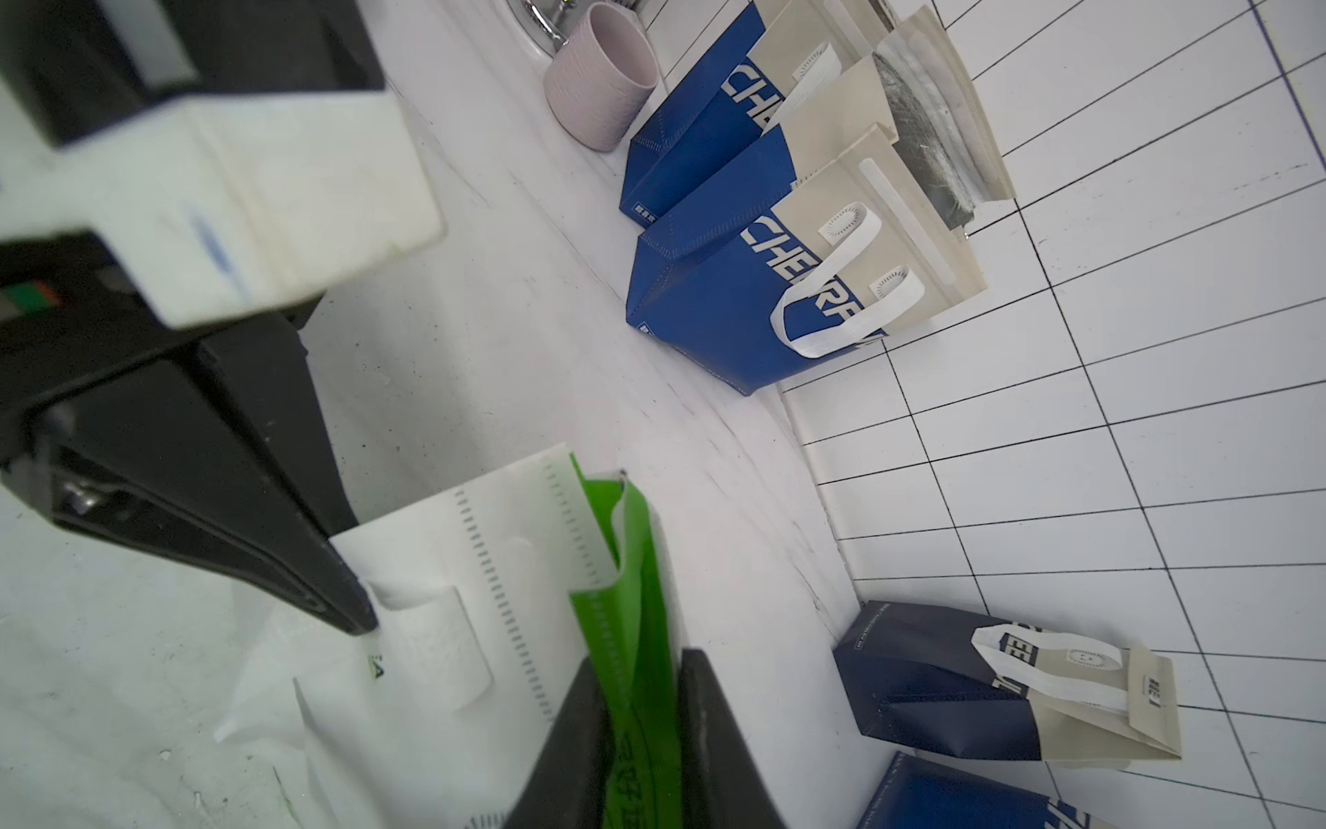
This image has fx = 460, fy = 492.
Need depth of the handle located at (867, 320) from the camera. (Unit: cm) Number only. 41.8
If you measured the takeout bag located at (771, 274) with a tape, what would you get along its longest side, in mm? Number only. 269
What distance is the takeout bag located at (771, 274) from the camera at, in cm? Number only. 40.0
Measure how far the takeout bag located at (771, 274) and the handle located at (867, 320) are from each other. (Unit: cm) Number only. 10.0
